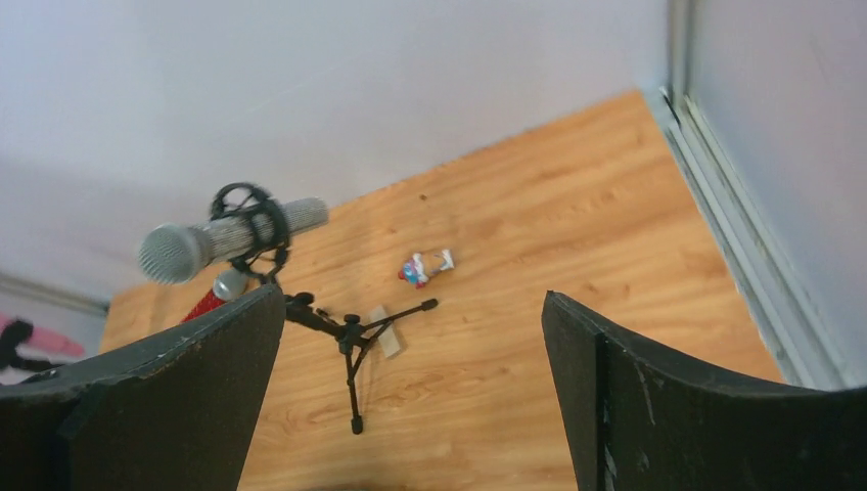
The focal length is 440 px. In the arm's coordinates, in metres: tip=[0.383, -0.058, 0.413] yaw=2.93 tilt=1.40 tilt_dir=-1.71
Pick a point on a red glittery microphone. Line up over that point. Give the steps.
Red glittery microphone: pixel (230, 283)
Where the gripper would land: (580, 424)
Offset right in the picture ~ -0.297 m
Offset up in the picture ~ 0.125 m
Picture right, in the arm's axes = (cos(yaw), sin(yaw)) = (cos(2.93), sin(2.93)) = (-0.978, 0.210)
Picture up, in the arm's axes = (-sin(yaw), cos(yaw)) = (-0.210, -0.978)
Move = offset right * picture right + offset up * picture up = -0.297 * (-0.978, 0.210) + 0.125 * (-0.210, -0.978) = (0.264, -0.185) m
New position = tip + move = (0.383, -0.058) + (0.264, -0.185) = (0.647, -0.243) m
Length of the move = sqrt(0.264**2 + (-0.185)**2) = 0.322 m
Lined up before the move (within 0.02 m)? 0.322 >= 0.02, so no
